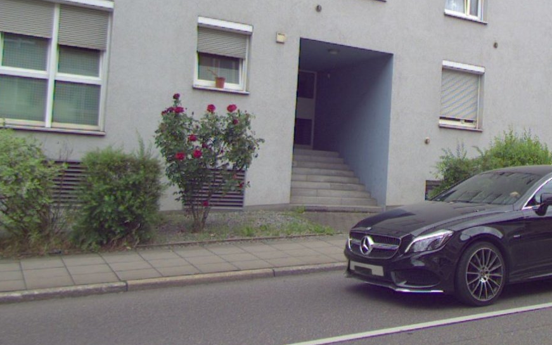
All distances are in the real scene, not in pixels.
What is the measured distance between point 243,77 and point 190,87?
1.21 m

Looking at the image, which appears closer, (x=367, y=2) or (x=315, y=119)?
(x=367, y=2)

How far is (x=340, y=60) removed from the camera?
16.8 meters

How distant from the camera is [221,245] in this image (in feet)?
31.7

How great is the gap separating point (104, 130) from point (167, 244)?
140 inches

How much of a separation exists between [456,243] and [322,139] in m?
11.2

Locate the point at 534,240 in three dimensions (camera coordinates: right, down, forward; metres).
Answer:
(2.83, 0.72, 6.58)

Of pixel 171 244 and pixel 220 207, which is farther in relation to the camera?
pixel 220 207

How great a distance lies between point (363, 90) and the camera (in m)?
15.7

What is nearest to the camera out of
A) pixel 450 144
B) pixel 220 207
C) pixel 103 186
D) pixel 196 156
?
pixel 103 186

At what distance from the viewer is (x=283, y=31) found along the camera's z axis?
44.3ft

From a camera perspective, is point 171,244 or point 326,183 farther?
point 326,183

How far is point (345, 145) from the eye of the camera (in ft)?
54.1

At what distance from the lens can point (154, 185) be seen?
33.5 ft

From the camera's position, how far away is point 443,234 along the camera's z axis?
268 inches

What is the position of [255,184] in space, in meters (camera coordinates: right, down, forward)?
(-0.39, 0.24, 13.41)

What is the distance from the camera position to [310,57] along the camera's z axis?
54.9 ft

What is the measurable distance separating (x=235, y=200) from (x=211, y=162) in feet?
7.66

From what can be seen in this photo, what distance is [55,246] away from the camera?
30.9 ft

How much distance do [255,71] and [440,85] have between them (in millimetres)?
5123

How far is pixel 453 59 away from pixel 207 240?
8.61 metres

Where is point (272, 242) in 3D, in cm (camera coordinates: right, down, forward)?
(-4, 105, 996)

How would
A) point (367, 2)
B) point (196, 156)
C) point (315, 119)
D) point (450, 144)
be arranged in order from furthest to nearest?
point (315, 119) > point (450, 144) > point (367, 2) > point (196, 156)
